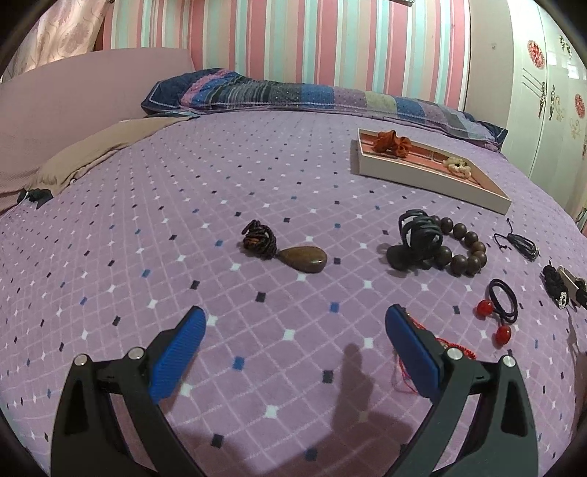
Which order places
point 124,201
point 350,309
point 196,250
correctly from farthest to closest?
1. point 124,201
2. point 196,250
3. point 350,309

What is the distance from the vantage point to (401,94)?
4.362 ft

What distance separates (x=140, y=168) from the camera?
376mm

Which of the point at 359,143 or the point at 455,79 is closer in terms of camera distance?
the point at 359,143

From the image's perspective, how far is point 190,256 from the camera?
0.609ft

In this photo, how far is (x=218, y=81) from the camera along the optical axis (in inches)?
43.57

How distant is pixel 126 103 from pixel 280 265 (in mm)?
1349

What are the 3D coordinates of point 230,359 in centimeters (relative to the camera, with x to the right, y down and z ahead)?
(-3.9, 7.2, 12.1)

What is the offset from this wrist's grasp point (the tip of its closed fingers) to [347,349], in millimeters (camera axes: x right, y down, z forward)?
(35, 34, -1)

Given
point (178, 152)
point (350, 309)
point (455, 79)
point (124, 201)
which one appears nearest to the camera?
point (350, 309)

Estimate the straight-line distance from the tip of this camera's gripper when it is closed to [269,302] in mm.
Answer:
31

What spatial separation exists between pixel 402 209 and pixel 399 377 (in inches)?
8.63

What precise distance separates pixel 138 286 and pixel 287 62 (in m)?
1.800

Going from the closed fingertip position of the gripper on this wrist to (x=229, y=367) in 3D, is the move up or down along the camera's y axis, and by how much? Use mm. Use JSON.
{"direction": "down", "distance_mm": 41}

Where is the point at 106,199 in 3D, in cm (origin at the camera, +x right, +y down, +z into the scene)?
(-31.3, -6.9, 27.5)

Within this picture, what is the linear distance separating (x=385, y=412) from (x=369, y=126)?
89.5cm

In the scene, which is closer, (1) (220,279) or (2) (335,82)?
(1) (220,279)

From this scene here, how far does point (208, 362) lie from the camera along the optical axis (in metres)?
0.117

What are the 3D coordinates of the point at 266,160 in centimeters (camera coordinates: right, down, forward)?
(-4.9, -14.5, 39.1)

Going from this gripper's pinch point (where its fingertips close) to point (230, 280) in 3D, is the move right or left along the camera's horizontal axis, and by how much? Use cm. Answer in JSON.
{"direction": "left", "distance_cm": 4.8}

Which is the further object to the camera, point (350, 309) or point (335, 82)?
point (335, 82)

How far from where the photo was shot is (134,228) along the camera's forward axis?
21.5 cm

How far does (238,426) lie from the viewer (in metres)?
0.090

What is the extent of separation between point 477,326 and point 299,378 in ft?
0.494

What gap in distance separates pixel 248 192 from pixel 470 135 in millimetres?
1379

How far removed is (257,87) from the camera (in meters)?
0.989

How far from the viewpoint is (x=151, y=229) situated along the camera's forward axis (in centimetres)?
21.4
